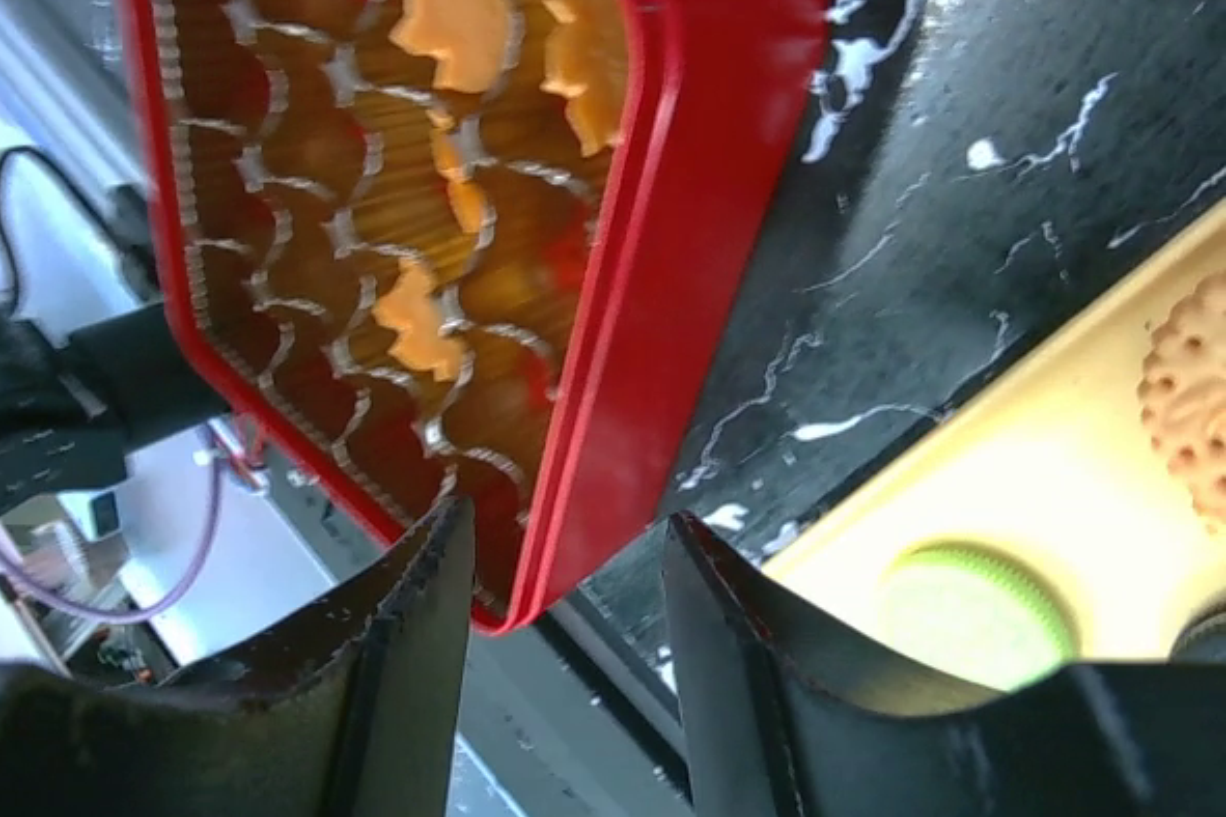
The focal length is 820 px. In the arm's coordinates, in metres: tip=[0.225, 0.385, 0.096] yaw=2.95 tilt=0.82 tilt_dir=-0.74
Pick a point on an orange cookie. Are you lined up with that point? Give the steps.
Orange cookie: pixel (588, 44)
Where the gripper would land if lowered straight down: (783, 382)
Offset right in the picture ≈ -0.030 m
Offset up in the picture ≈ 0.078 m
Picture right, in the arm's axes = (cos(yaw), sin(yaw)) = (cos(2.95), sin(2.95)) = (-0.982, 0.190)
Picture up, in the arm's axes = (-sin(yaw), cos(yaw)) = (-0.190, -0.982)
Move = offset right × picture right + offset up × picture up = -0.030 × (-0.982, 0.190) + 0.078 × (-0.190, -0.982) = (0.015, -0.082) m
Goal = tip + move = (0.225, 0.385) + (0.015, -0.082) = (0.240, 0.303) m
Length of the move = √(0.015² + (-0.082)²) = 0.083 m
Lined up (within 0.02 m)? 0.083 ≥ 0.02, so no
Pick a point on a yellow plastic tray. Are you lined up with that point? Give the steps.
Yellow plastic tray: pixel (1048, 475)
Where the gripper would land if lowered straight down: (783, 382)
Offset right in the picture ≈ 0.062 m
Offset up in the picture ≈ -0.001 m
Picture right, in the arm's axes = (cos(yaw), sin(yaw)) = (cos(2.95), sin(2.95)) = (-0.982, 0.190)
Picture up, in the arm's axes = (-sin(yaw), cos(yaw)) = (-0.190, -0.982)
Move = offset right × picture right + offset up × picture up = 0.062 × (-0.982, 0.190) + (-0.001) × (-0.190, -0.982) = (-0.061, 0.013) m
Goal = tip + move = (0.225, 0.385) + (-0.061, 0.013) = (0.164, 0.398) m
Length of the move = √((-0.061)² + 0.013²) = 0.062 m
Lined up (within 0.02 m)? 0.062 ≥ 0.02, so no
